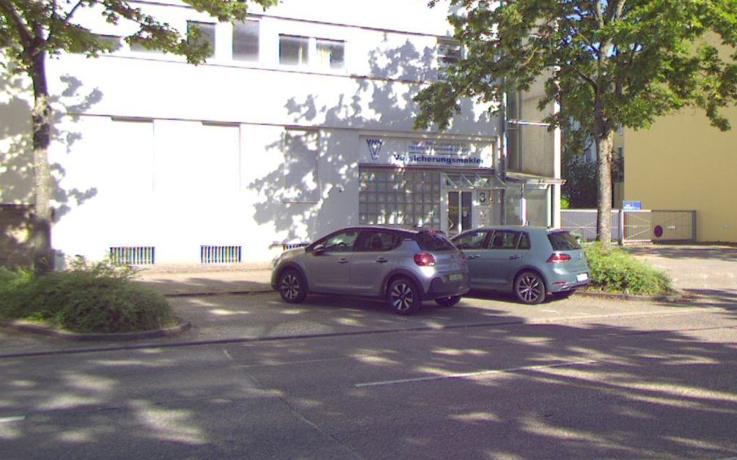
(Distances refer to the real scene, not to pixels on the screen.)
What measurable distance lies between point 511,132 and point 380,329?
1679 cm

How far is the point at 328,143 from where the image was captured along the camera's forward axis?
21.0 meters

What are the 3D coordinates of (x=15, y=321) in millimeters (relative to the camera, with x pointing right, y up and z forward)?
(-5026, -1256, 10719)

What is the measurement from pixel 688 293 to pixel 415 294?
20.6ft

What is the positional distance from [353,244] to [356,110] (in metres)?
9.00

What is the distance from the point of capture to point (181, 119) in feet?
63.9

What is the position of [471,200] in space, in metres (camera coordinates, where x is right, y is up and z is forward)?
(3.34, 0.91, 22.93)

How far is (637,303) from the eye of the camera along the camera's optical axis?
43.6 ft

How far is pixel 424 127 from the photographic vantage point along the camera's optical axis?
2198 centimetres

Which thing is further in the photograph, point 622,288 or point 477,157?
point 477,157

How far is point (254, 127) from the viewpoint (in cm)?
2015

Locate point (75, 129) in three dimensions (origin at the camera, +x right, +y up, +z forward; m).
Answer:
(-7.28, 2.44, 18.55)

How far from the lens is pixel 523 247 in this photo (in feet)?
46.0

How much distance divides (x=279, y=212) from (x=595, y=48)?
9.54 metres

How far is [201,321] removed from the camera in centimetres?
1114

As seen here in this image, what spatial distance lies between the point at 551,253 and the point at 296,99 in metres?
9.63

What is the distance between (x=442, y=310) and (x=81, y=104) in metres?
11.2

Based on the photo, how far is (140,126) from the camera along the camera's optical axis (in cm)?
1920

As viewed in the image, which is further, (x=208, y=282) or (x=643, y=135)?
(x=643, y=135)

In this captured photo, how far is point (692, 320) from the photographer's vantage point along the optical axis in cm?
1104

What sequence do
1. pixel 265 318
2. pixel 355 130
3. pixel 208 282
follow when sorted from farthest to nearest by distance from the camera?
pixel 355 130
pixel 208 282
pixel 265 318

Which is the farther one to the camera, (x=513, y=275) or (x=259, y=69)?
(x=259, y=69)

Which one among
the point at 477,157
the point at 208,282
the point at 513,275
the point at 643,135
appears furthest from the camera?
the point at 643,135
